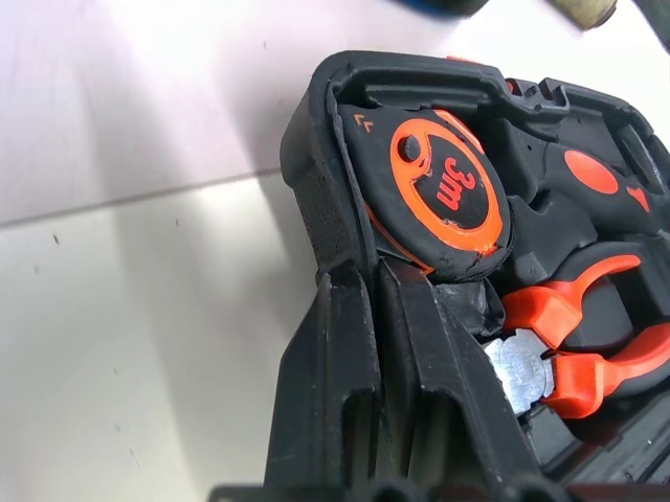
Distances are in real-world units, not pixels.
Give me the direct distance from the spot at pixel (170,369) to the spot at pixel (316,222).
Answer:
It's about 0.052 meters.
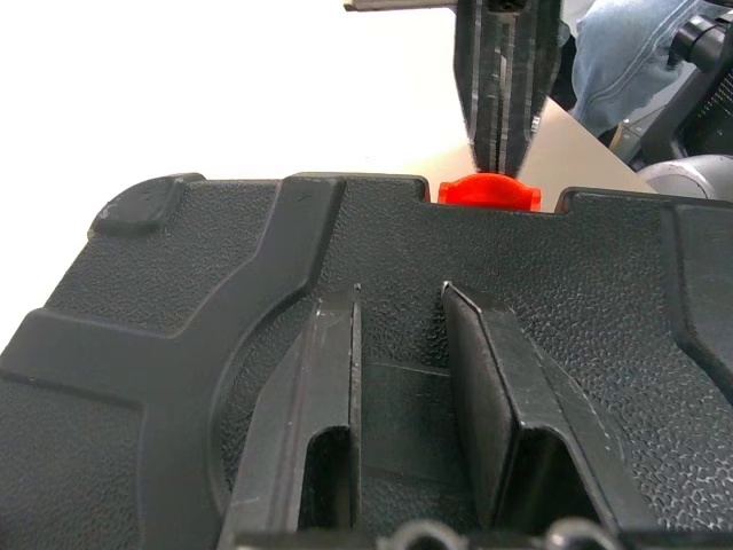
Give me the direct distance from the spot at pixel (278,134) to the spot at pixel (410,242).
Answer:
It's about 0.124 meters.
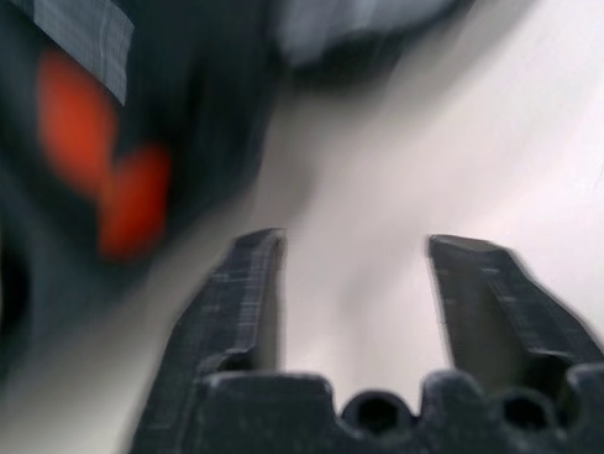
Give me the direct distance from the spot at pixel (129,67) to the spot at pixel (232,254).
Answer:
It's about 0.074 meters.
